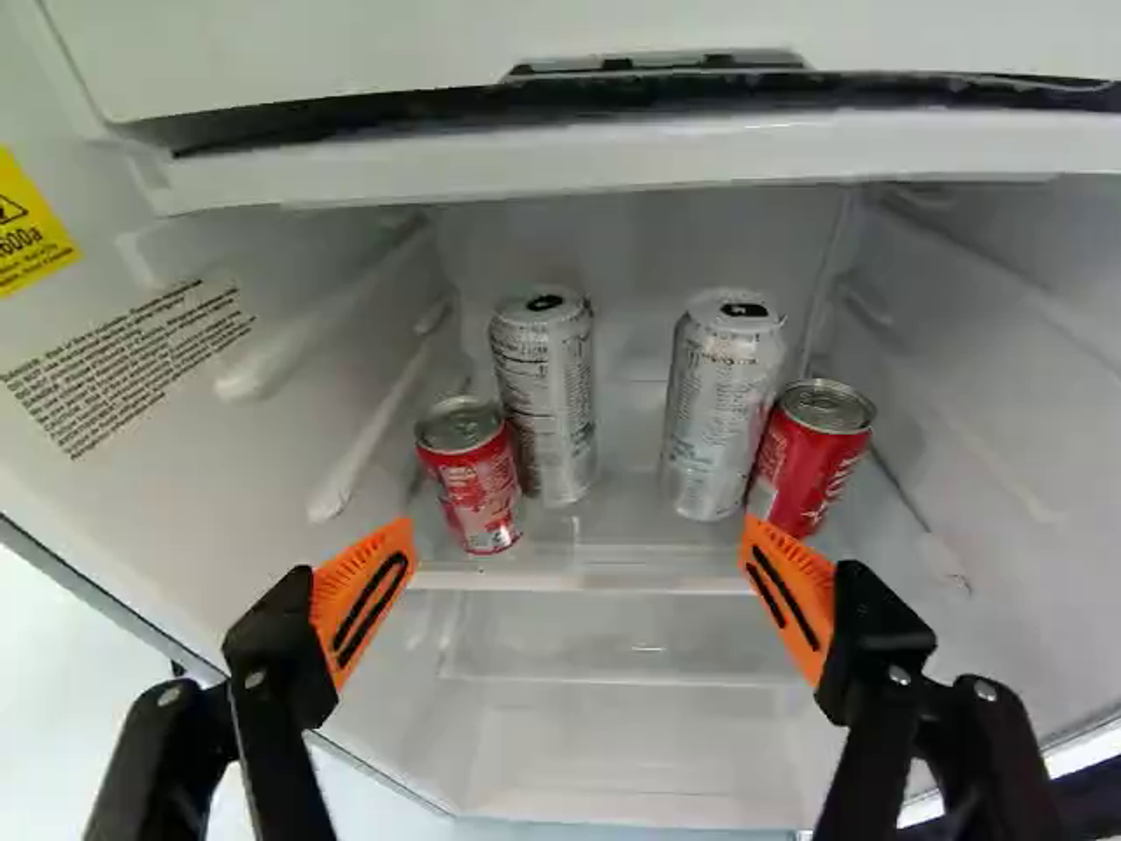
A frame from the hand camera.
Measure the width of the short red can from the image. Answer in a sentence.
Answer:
I'd estimate 0.049 meters.
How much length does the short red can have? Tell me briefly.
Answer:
around 0.112 meters
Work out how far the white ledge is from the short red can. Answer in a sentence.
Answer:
They're about 0.186 meters apart.
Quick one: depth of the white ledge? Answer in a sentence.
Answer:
I'd say 0.129 meters.
